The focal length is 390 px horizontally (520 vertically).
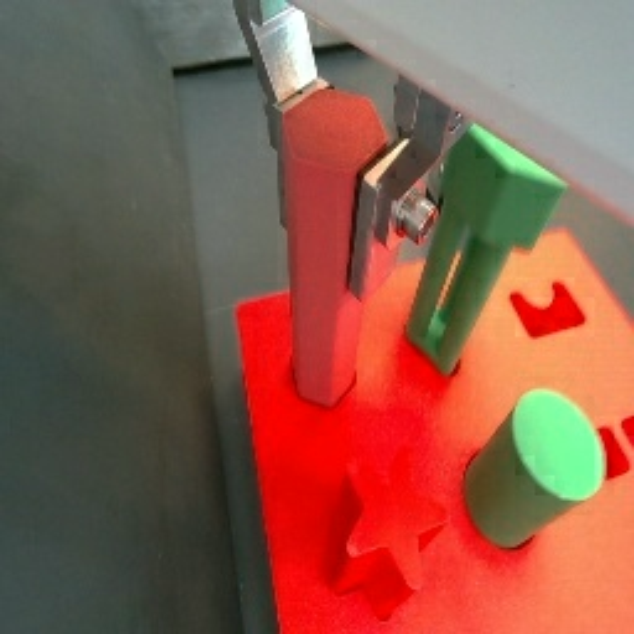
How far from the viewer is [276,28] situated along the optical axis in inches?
4.49

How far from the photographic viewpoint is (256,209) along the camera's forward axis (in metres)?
0.334

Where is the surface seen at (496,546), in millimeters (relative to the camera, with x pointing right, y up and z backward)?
(82, -75, -169)

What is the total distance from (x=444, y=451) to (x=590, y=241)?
0.255 metres

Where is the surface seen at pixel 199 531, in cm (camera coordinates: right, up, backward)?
(-5.5, -7.9, -19.2)

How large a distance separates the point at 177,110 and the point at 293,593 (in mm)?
351

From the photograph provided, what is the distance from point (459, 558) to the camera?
167 millimetres

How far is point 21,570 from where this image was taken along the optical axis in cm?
12.8

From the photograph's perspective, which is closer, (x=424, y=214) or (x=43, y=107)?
(x=424, y=214)

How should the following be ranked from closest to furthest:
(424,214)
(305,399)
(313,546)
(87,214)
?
(424,214)
(313,546)
(305,399)
(87,214)

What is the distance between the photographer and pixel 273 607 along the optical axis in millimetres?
198

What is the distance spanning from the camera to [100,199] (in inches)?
9.35

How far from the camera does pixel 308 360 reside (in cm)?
17.2

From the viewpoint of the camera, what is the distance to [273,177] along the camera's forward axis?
35.4 centimetres

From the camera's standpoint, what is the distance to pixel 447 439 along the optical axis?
194 mm

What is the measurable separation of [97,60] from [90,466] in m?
0.254

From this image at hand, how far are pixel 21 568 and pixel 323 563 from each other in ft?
0.359

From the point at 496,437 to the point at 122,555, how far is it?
0.513 feet

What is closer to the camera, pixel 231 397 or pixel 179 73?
pixel 231 397

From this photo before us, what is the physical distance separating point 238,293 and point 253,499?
0.116 m

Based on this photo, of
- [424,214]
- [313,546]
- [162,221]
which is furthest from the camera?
[162,221]

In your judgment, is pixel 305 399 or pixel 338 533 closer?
pixel 338 533

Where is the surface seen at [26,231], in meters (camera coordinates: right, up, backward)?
(-0.137, 0.032, -0.186)
